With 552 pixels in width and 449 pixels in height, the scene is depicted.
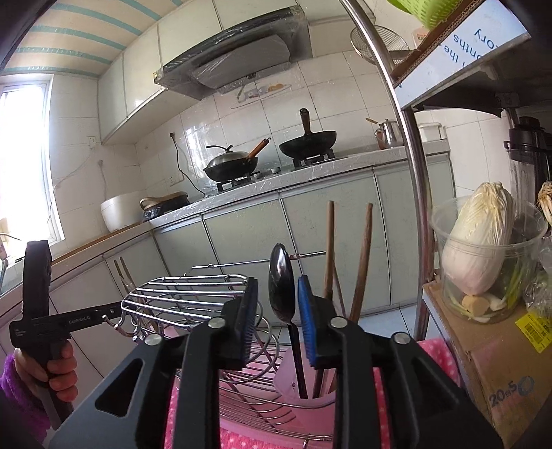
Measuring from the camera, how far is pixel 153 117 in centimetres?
126.8

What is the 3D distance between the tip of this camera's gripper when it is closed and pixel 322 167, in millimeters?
737

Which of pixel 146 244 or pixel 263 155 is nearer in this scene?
pixel 146 244

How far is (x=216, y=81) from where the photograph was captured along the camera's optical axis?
116.0 cm

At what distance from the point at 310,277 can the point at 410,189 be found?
0.591m

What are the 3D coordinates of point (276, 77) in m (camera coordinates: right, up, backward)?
(-0.008, 1.038, -1.209)

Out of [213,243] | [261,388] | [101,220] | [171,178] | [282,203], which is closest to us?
[261,388]

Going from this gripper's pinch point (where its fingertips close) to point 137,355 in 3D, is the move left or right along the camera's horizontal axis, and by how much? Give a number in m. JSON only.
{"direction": "left", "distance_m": 0.055}

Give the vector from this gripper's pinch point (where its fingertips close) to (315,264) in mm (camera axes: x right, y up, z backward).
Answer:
(168, -124, -796)

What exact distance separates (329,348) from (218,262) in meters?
1.025

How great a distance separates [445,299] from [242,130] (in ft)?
4.812

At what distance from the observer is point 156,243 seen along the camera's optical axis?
1096mm

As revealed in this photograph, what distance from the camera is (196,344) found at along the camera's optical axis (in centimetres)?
6.7

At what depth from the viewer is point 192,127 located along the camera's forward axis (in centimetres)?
143.4

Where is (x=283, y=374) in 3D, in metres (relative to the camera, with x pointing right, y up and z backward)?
(0.005, -0.113, -0.135)

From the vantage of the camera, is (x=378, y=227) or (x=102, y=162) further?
(x=102, y=162)

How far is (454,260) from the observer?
230mm

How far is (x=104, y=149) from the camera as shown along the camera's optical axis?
1.231 metres

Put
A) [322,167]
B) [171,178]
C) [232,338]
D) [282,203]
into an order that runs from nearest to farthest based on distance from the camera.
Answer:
[232,338] < [322,167] < [282,203] < [171,178]

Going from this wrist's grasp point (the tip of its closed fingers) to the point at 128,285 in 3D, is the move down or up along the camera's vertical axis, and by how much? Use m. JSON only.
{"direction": "down", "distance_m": 0.046}

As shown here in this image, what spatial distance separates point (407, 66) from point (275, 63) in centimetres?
128.5

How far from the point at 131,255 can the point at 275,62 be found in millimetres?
1463

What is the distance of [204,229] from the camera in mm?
1001

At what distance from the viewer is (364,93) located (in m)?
1.117

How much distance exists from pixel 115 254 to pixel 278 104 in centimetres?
132.9

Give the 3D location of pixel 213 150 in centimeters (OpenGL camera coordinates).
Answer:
(-47.8, 57.6, -145.5)
